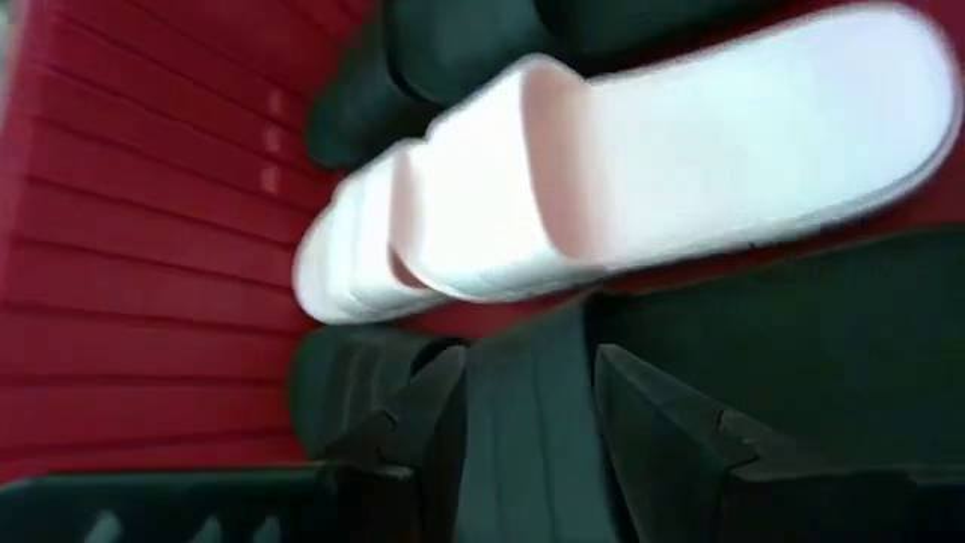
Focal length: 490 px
Please state the horizontal and vertical adjustment that aligns the gripper's axis with the bin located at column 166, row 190. Reply in plain English.
You'd go 20.3 cm to the left and 0.5 cm up.
How much further along its pointing direction must the tool tip go to reach the level of the bin? Reply in plain English.
19.3 cm more.
